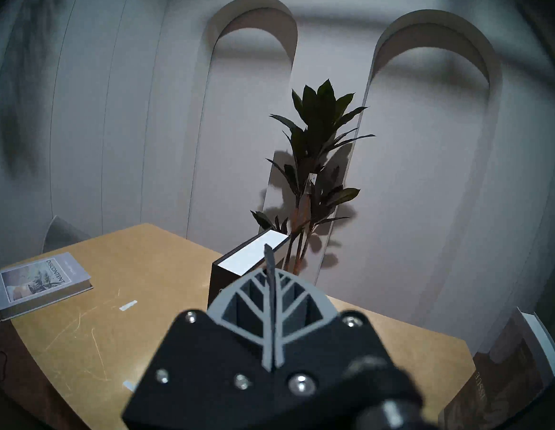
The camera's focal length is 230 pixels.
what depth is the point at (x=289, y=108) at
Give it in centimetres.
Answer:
about 155.6 centimetres
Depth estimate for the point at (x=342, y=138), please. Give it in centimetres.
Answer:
about 139.7 centimetres
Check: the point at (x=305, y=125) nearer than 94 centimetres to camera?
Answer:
no
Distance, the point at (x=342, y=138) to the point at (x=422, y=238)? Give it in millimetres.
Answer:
about 883 millimetres
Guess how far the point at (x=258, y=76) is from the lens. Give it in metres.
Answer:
about 1.675 metres
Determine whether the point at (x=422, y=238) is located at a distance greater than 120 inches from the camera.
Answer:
no
